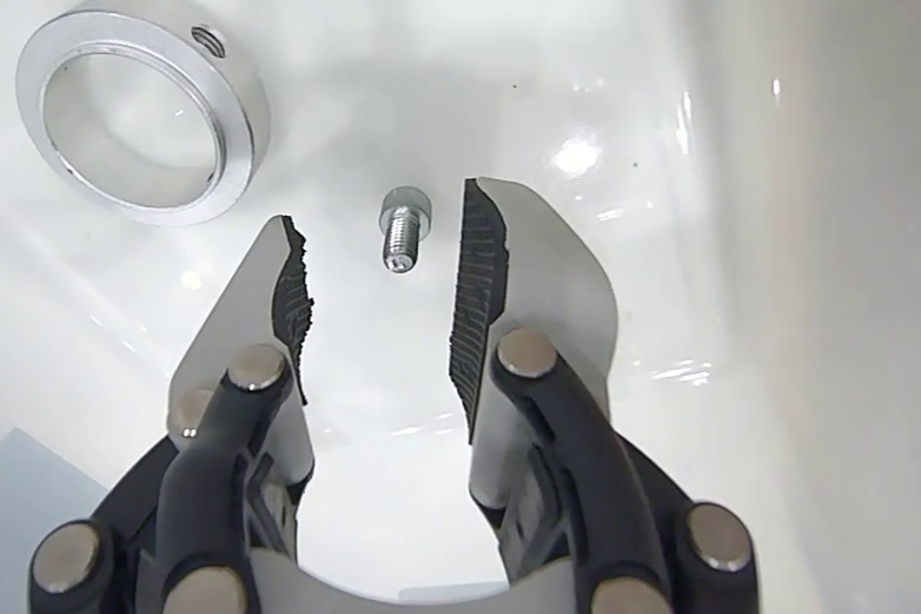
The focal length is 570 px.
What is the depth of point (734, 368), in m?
0.168
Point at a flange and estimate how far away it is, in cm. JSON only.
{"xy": [138, 101], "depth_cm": 12.7}
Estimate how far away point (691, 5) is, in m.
0.104
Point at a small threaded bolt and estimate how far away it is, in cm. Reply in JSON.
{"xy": [404, 210], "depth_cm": 13.4}
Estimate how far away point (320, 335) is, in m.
0.174
